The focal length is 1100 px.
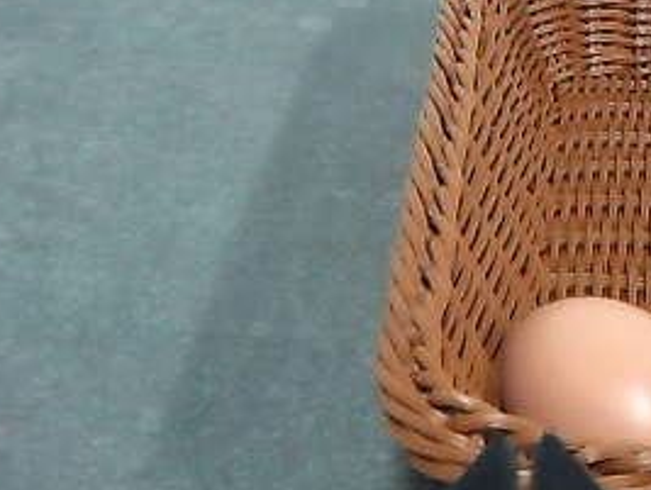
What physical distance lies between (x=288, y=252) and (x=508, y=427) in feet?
0.516

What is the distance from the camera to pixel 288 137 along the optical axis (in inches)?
15.94

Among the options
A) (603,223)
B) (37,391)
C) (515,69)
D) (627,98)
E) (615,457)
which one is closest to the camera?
(615,457)

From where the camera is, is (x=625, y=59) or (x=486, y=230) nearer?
(x=486, y=230)

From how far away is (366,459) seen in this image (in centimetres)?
27.9

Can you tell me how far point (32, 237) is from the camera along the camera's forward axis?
0.360 metres

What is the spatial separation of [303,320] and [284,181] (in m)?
0.073

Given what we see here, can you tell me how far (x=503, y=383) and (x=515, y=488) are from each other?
140 mm

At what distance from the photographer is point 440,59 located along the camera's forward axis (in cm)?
32.3

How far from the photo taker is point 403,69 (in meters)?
0.446

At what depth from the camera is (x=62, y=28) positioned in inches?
18.80

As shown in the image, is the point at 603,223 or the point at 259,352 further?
the point at 603,223

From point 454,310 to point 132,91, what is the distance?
22.8cm

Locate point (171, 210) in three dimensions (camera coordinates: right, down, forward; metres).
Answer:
(-0.048, -0.011, 0.369)

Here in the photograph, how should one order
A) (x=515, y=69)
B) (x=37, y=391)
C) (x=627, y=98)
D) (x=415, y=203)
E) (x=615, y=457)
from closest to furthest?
1. (x=615, y=457)
2. (x=415, y=203)
3. (x=37, y=391)
4. (x=515, y=69)
5. (x=627, y=98)

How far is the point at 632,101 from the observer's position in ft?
1.327

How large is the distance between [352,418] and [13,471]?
80 mm

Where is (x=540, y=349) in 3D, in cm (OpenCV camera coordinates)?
(4.7, 2.3, 24.1)

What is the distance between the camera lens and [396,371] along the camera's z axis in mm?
216

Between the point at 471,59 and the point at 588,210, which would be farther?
the point at 588,210

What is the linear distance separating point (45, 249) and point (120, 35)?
14.8cm

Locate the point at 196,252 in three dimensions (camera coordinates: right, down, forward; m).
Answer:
(-0.038, 0.002, 0.350)

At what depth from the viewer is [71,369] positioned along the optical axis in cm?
31.1
